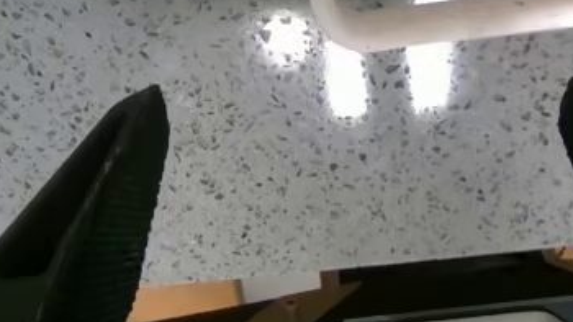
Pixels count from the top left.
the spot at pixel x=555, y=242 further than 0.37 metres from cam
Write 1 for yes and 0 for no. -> 0
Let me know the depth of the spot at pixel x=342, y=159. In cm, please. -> I'd estimate 21.1 centimetres.
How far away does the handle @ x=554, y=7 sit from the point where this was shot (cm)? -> I'd say 14.3 centimetres.
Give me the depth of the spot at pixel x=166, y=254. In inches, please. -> Its depth is about 9.4 inches.
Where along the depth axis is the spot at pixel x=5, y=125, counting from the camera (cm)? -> About 20.6 centimetres.
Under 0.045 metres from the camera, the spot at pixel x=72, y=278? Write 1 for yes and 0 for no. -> 0
